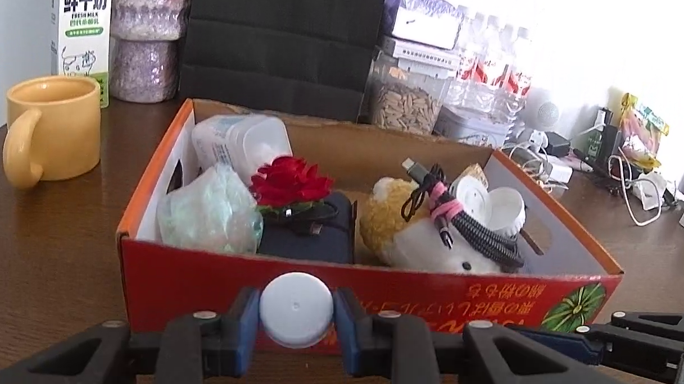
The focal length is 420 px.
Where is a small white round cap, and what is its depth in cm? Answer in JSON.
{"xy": [295, 305], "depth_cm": 12.5}
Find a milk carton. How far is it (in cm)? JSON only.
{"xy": [81, 9], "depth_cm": 43.1}
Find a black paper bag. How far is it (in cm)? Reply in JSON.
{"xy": [288, 9], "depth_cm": 51.1}
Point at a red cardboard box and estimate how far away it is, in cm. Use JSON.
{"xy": [413, 297], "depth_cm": 20.5}
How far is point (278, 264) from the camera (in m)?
0.187
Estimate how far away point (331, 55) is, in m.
0.538
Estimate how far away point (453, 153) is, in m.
0.418
